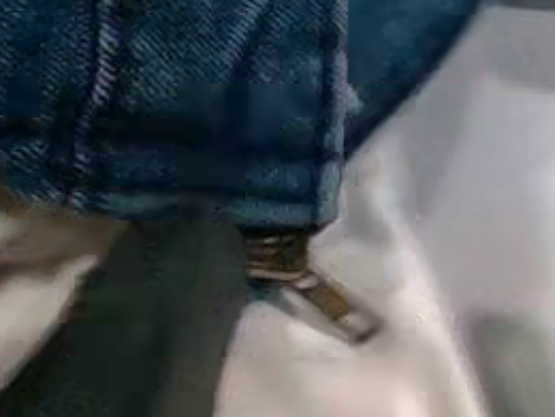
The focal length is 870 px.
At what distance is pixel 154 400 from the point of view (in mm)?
69

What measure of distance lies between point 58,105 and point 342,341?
55 mm

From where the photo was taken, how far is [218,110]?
0.103 meters

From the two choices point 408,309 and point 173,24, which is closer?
point 173,24

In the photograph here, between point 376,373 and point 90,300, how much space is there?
0.053 metres

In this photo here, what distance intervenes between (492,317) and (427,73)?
4.0 cm

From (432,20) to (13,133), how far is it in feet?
0.217

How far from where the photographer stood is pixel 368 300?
13.1 centimetres

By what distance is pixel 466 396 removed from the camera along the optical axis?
0.126m

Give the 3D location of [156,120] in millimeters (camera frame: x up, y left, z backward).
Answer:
(10, 14, -101)

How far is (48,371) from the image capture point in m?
0.073

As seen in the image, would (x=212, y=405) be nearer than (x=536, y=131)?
Yes

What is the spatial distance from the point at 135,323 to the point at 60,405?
0.038 ft

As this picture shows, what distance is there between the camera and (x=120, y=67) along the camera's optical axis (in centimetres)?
9.6

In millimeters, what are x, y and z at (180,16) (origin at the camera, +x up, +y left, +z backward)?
(22, 11, -98)

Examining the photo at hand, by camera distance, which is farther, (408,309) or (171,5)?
(408,309)

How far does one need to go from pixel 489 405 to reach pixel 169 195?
0.057 m

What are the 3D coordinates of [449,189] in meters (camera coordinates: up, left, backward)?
(0.003, -0.031, -0.154)

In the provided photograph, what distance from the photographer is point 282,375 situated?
122 millimetres

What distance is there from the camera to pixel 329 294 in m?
0.131

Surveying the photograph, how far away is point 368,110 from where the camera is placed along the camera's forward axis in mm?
127
